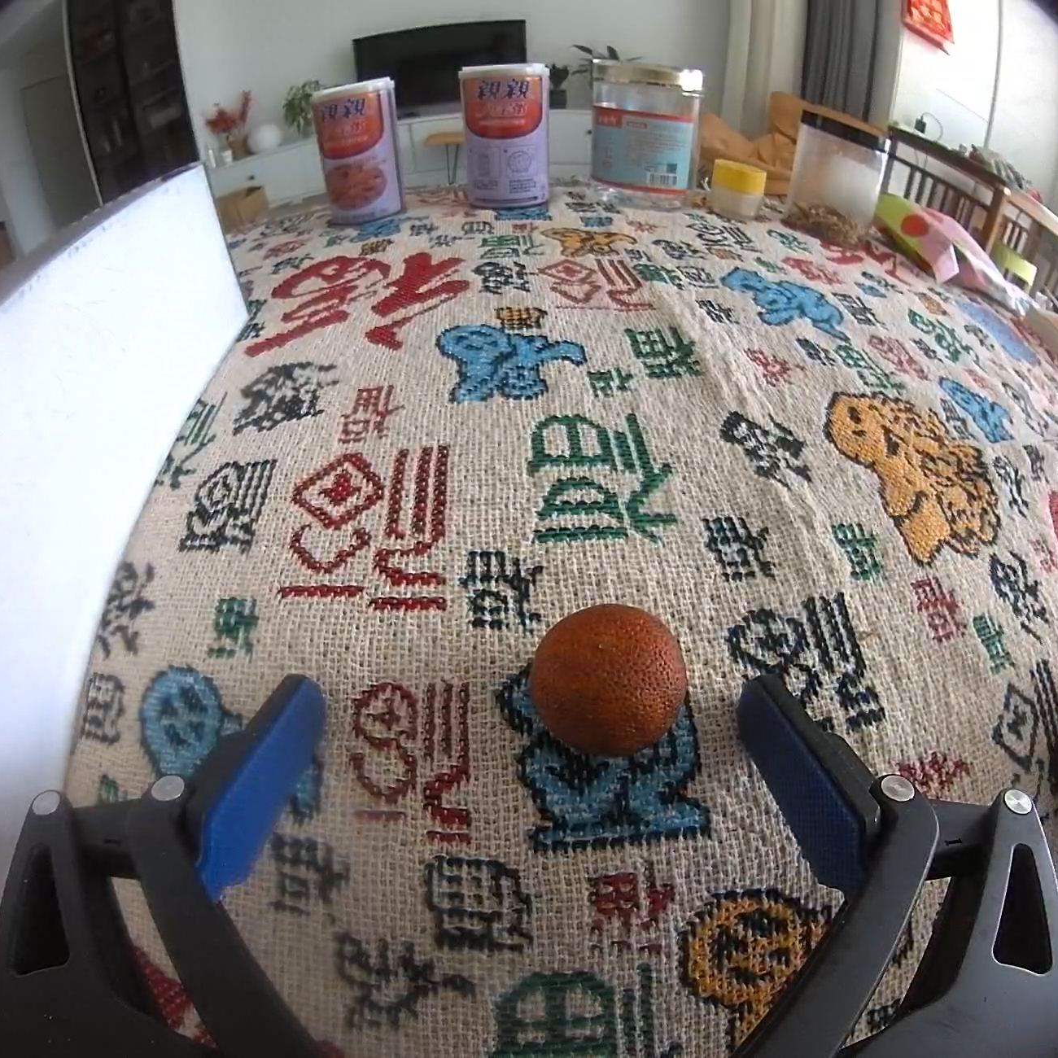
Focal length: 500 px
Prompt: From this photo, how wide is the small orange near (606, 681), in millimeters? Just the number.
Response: 31

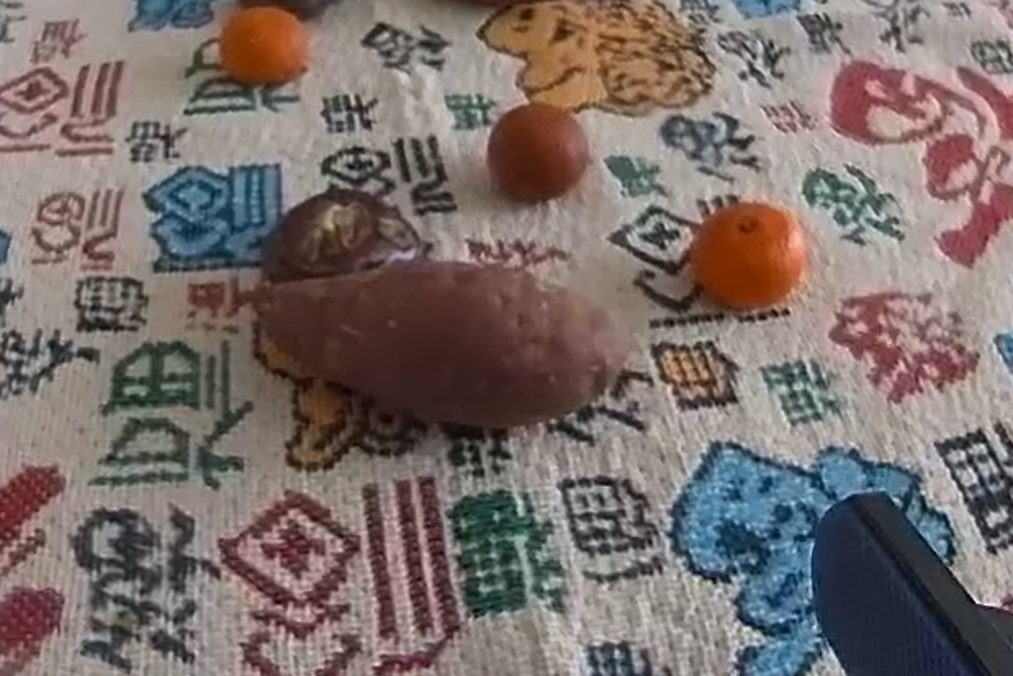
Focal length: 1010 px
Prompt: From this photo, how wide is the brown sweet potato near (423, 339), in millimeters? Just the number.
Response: 39

